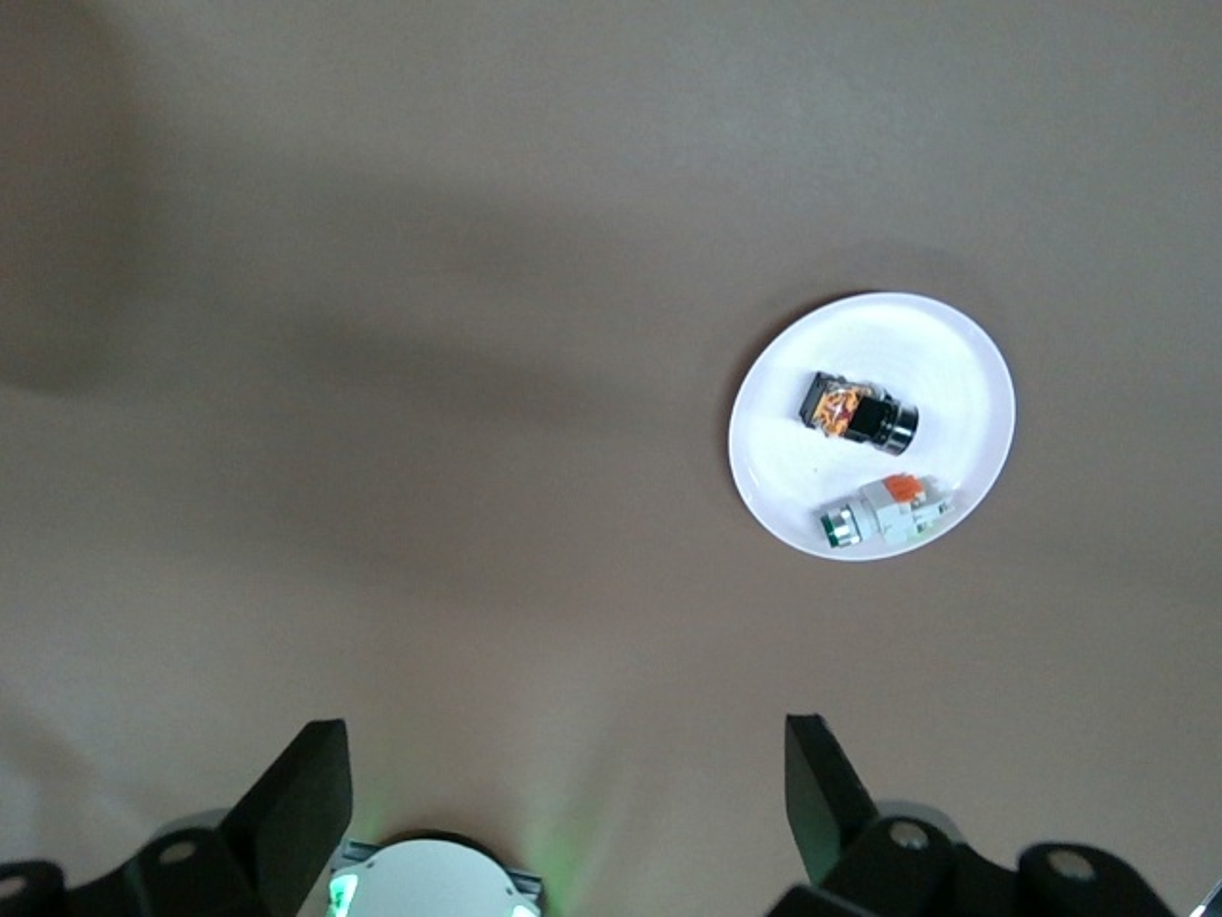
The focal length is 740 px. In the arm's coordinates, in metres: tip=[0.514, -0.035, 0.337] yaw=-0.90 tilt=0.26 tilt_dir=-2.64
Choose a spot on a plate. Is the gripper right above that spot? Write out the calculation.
Plate: at (905, 342)
Where the gripper would land: (615, 362)
Offset right in the image ≈ 0.185 m
Offset up in the image ≈ 0.013 m
Image right, in the arm's axes = (cos(yaw), sin(yaw)) = (cos(-0.90), sin(-0.90)) = (0.622, -0.783)
Image up, in the arm's axes = (-sin(yaw), cos(yaw)) = (0.783, 0.622)
Move = offset right * image right + offset up * image up = 0.185 * (0.622, -0.783) + 0.013 * (0.783, 0.622) = (0.125, -0.137) m
New position = tip + move = (0.514, -0.035) + (0.125, -0.137) = (0.639, -0.172) m
Distance to move = sqrt(0.125^2 + (-0.137)^2) = 0.185 m
Lined up (within 0.02 m)? 0.185 >= 0.02, so no
